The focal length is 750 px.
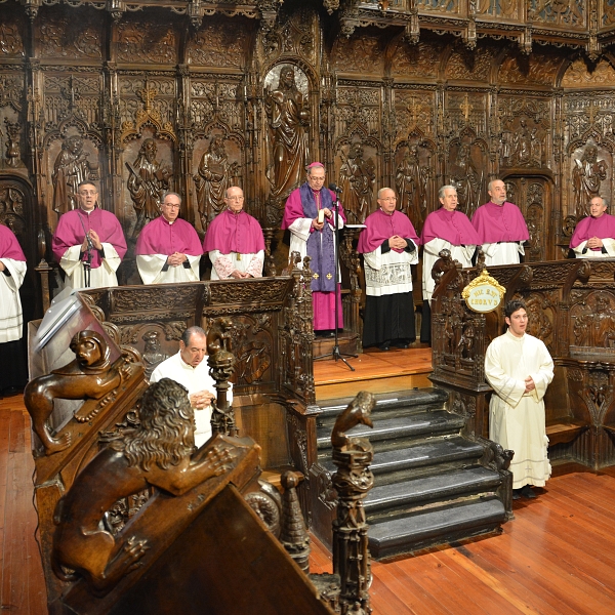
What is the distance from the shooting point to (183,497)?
6.95ft

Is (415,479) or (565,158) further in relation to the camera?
(565,158)

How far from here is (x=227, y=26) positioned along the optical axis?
9.15 metres

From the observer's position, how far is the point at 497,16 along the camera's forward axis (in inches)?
401

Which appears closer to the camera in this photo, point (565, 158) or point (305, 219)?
point (305, 219)

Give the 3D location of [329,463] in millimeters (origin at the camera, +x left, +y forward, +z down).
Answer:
(-194, 6566, 1373)

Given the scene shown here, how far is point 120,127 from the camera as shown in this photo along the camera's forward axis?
8.88m

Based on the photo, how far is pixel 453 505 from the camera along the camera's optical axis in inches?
252

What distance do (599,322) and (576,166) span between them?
395 cm

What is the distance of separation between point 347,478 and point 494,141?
9.30 m

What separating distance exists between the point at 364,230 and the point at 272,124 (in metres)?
1.83

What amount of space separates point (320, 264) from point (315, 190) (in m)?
0.86

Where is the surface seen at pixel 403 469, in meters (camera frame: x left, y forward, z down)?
(-0.85, 6.61, 1.44)

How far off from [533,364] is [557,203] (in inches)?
196

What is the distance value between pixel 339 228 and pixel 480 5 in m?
3.90

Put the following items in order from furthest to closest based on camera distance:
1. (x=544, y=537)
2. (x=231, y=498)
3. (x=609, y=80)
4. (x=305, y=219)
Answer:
(x=609, y=80)
(x=305, y=219)
(x=544, y=537)
(x=231, y=498)

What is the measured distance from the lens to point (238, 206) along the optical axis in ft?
27.5

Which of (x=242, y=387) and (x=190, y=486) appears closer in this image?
(x=190, y=486)

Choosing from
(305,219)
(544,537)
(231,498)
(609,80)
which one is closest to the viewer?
(231,498)

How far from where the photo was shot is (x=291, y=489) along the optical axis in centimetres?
228

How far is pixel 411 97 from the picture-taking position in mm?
10367

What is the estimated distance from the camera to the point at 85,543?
2145 mm

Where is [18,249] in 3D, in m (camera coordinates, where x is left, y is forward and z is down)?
(3.16, 8.20, -0.64)
